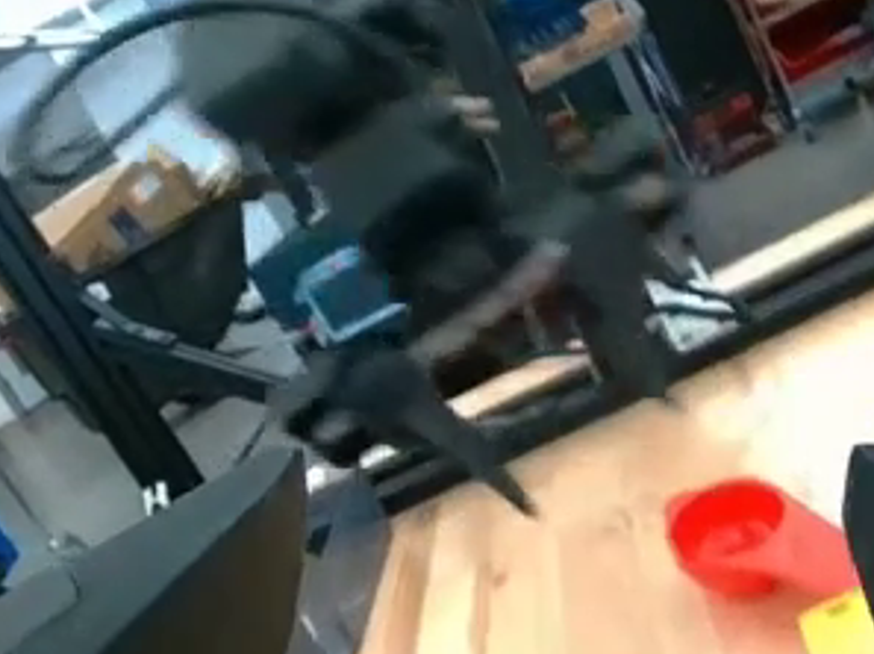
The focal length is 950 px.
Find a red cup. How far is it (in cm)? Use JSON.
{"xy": [734, 534], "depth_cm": 45.8}
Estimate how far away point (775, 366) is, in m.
0.634
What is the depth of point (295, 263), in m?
2.759
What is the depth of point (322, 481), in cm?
72.3
